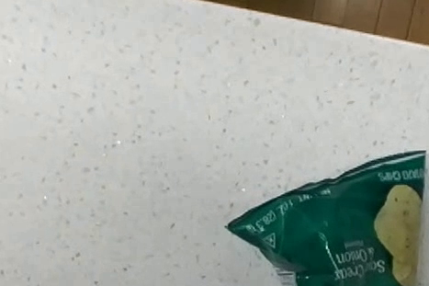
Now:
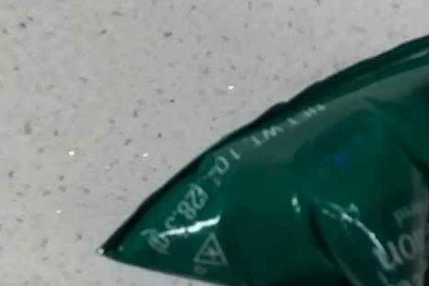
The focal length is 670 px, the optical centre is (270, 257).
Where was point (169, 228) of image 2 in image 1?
moved
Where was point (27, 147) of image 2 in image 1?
out of view
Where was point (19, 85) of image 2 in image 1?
out of view
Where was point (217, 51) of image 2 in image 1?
out of view
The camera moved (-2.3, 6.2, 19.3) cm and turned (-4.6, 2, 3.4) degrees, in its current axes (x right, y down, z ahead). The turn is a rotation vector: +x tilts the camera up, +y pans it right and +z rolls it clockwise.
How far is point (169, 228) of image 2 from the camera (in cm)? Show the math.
Match in image 1: it moved, so can't triangulate
Estimated depth: about 13.5 cm
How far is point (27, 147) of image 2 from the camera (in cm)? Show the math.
Match in image 1: out of view, so can't triangulate
Estimated depth: about 25.6 cm
